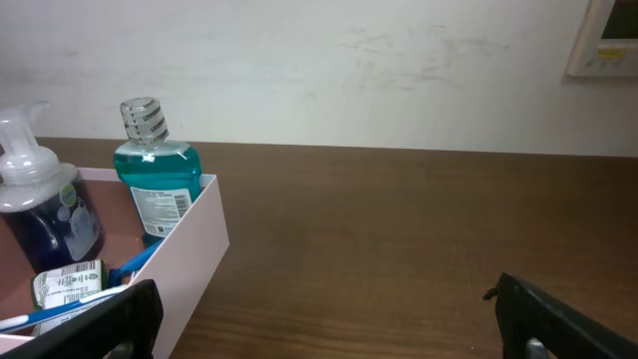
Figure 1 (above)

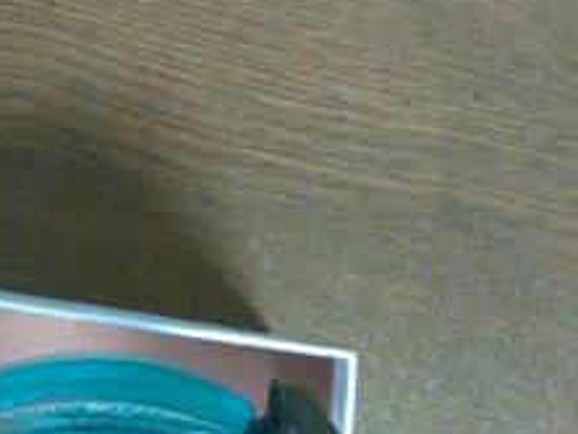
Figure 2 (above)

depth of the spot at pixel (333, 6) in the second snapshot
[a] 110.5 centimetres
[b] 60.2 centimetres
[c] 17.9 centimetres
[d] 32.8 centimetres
d
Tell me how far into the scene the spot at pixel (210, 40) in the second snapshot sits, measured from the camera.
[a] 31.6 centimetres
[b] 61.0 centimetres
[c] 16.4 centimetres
a
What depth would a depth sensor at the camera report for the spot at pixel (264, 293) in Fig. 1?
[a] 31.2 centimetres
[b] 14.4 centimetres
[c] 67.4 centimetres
a
